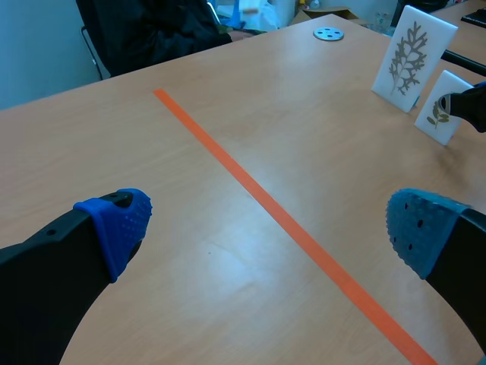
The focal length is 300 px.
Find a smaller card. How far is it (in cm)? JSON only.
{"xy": [443, 131], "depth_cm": 44.8}
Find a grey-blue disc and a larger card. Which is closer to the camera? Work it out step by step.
Grey-blue disc: at (328, 33), depth ≈ 68.0 cm
Larger card: at (411, 56), depth ≈ 47.5 cm
Compare the depths: 47.5 < 68.0
Closer to the camera: larger card
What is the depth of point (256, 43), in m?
0.65
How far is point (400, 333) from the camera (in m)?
0.28
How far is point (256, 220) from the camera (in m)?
0.36
